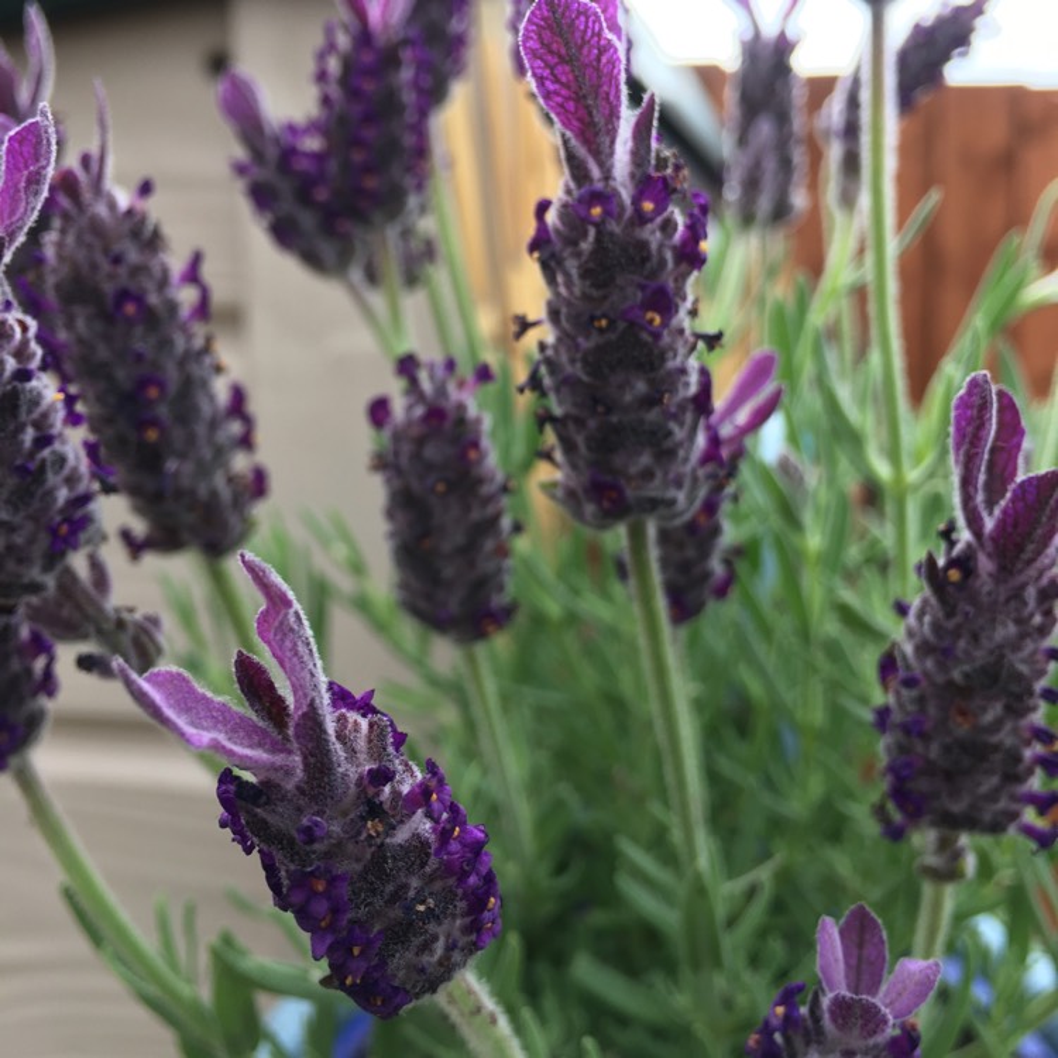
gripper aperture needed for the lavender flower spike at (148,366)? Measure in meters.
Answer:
approx. 0.016 m
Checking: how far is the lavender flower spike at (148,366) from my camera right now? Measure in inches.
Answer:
approx. 8.3 in
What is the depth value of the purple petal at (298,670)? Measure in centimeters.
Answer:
approx. 14.0 cm
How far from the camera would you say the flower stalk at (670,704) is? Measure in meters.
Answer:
approx. 0.210 m
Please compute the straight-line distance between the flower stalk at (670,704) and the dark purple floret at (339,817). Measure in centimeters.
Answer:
approx. 6.9 cm
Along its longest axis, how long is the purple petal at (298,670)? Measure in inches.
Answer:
approx. 0.7 in
